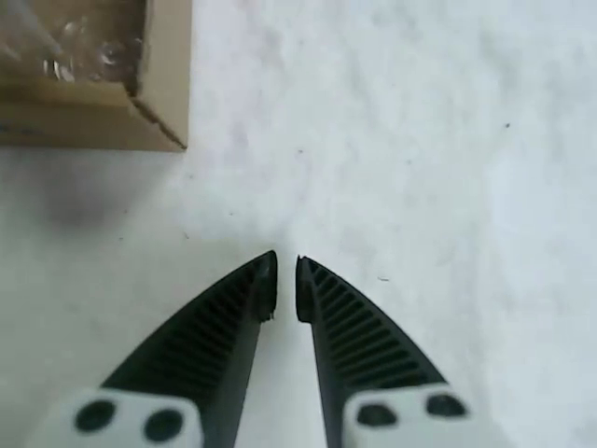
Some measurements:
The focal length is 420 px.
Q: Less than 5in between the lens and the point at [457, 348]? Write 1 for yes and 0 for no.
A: 0
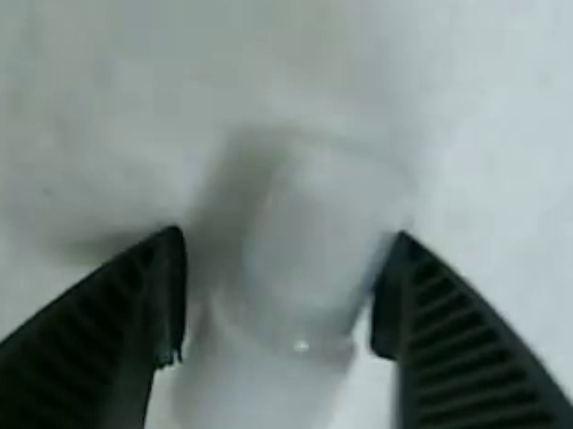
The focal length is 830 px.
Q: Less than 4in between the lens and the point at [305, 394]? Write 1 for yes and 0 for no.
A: 0
